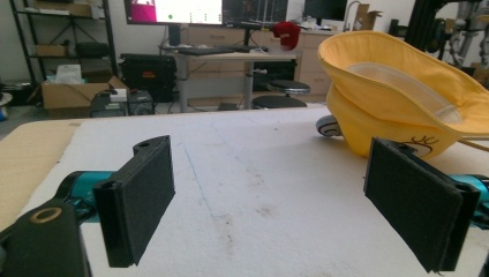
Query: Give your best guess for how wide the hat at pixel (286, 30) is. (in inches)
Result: Approx. 5.7 inches.
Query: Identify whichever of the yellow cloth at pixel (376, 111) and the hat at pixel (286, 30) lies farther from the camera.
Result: The hat.
